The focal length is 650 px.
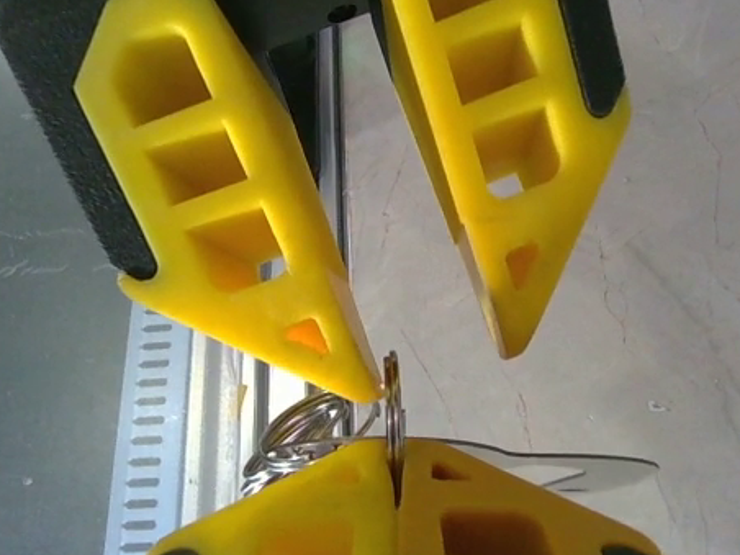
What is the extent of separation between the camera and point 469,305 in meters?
0.377

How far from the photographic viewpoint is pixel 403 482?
79 millimetres

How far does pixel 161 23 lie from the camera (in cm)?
8.0

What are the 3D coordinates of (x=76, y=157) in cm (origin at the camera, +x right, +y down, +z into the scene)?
(-3.8, -1.5, 8.3)

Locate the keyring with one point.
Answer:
(392, 392)

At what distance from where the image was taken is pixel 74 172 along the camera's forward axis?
0.273 ft

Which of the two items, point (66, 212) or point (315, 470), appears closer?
point (315, 470)

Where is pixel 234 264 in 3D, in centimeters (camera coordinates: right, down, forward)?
(-2.0, -0.2, 9.4)

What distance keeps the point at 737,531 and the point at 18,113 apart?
20.57 inches

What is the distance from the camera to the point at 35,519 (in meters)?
0.367

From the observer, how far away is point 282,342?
89 millimetres

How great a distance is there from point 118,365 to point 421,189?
0.699ft

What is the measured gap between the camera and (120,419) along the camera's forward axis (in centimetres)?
38.1

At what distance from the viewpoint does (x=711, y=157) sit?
38.8 centimetres

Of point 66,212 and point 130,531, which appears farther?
point 66,212

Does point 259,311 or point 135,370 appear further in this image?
point 135,370

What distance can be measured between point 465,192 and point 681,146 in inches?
14.40

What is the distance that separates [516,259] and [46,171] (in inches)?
17.19
